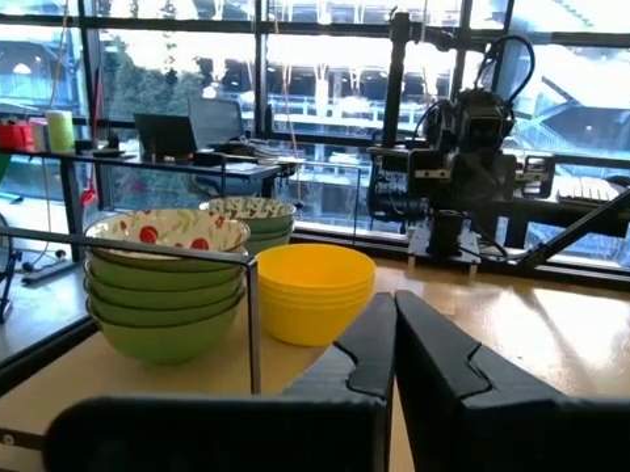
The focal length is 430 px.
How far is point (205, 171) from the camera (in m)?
1.974
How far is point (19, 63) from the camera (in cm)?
341.6
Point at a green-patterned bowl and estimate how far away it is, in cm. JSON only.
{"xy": [171, 345], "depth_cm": 31.3}
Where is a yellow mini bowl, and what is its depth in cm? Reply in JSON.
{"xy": [299, 268], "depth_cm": 45.4}
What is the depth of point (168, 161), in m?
2.136
